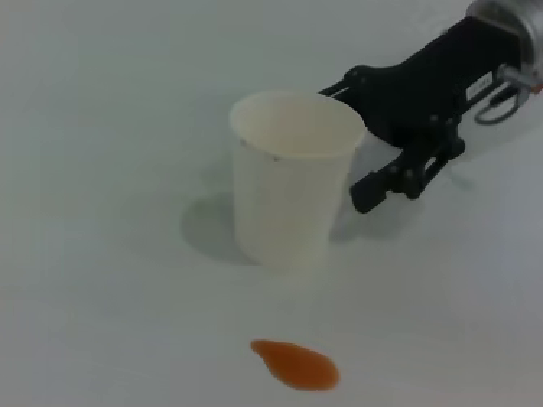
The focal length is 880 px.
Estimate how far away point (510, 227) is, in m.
0.54
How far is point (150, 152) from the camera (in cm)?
59.2
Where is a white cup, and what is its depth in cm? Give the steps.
Location: (296, 139)
Opposite edges: (298, 93), (298, 267)
Apparent size = 267 - 93 = 174 px
Real size ~ 9.6 cm
Depth = focal length * real size / apparent size = 880 * 9.6 / 174 = 48.6 cm
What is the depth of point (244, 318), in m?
0.46
